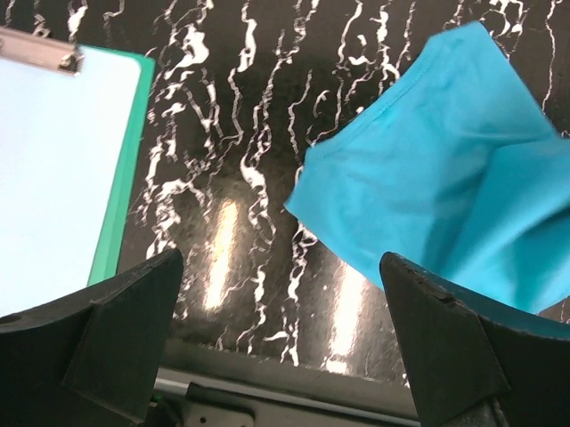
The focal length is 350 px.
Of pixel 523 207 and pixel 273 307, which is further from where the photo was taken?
pixel 273 307

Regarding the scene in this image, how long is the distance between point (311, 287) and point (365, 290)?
0.173ft

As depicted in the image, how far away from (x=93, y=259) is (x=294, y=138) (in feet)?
0.77

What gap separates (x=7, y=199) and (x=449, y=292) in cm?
41.2

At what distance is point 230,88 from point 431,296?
29.9cm

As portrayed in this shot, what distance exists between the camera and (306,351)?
1.118ft

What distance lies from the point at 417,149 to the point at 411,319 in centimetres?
24.9

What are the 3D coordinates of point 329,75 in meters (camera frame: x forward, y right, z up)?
(0.336, 0.041, 0.138)

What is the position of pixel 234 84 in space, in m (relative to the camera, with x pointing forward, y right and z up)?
(0.340, -0.051, 0.129)

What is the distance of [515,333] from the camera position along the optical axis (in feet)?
0.21

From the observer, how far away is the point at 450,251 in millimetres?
318

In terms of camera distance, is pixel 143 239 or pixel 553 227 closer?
pixel 553 227

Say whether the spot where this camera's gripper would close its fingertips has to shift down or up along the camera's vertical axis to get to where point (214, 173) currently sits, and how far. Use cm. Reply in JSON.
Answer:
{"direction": "up", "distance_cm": 6.2}

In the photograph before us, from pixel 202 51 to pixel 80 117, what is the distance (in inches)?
5.46

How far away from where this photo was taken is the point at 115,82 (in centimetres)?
34.2

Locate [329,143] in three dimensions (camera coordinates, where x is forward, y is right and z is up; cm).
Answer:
(33.5, 4.2, 7.1)

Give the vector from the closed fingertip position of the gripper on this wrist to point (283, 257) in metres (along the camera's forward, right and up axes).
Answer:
(0.191, -0.001, -0.021)

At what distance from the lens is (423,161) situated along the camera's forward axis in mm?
328

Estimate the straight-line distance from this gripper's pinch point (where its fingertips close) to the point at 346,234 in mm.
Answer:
193

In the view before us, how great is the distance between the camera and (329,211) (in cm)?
33.4

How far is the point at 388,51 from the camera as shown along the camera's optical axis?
333mm

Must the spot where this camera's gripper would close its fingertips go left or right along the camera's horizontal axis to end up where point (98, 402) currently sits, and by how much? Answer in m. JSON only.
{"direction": "left", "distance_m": 0.044}

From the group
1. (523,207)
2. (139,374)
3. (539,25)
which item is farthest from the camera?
(539,25)

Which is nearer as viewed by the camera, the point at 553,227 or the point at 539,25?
the point at 553,227

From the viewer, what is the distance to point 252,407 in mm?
343

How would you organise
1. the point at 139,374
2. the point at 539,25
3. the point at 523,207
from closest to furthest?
the point at 139,374
the point at 523,207
the point at 539,25

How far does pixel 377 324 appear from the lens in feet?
1.11
